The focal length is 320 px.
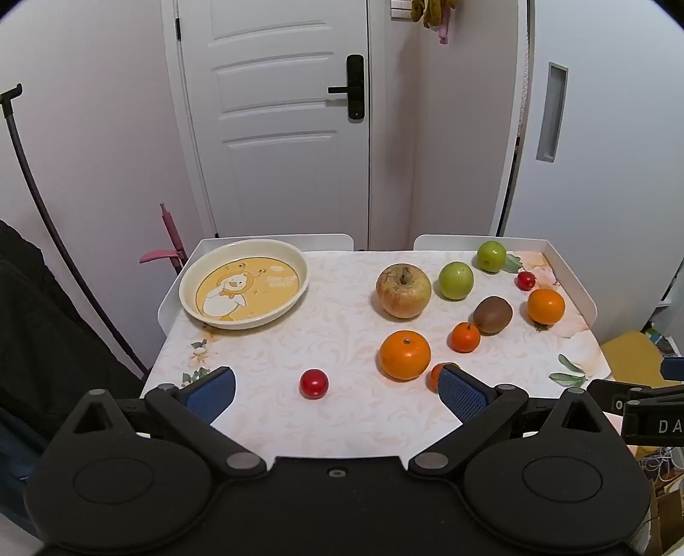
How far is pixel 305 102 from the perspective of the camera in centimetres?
110.9

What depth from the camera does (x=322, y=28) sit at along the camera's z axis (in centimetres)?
88.9

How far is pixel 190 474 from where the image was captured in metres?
0.054

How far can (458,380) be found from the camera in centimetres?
11.8

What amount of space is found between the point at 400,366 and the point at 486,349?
0.133 metres

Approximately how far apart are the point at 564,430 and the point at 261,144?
141.1 centimetres

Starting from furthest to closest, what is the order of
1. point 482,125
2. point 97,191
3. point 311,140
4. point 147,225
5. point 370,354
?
point 311,140 → point 147,225 → point 97,191 → point 482,125 → point 370,354

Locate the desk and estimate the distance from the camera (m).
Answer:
(342, 420), 0.319 m

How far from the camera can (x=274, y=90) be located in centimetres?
107.6

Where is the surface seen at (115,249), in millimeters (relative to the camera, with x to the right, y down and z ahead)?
(-710, -166, 882)

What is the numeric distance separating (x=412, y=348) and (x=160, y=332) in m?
1.127

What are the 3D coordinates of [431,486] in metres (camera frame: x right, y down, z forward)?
(0.020, 0.037, 0.053)

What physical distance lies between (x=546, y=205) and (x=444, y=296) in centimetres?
34.0

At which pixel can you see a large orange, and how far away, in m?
(404, 354), 0.333 m

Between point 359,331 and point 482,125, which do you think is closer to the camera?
point 359,331

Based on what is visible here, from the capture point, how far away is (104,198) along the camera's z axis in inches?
31.43

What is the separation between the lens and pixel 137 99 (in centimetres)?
85.2

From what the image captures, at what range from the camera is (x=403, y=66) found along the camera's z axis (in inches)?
37.92

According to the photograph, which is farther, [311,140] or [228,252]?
[311,140]

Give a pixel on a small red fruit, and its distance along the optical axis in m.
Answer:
(314, 383), 0.334 m

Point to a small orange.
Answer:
(432, 378)
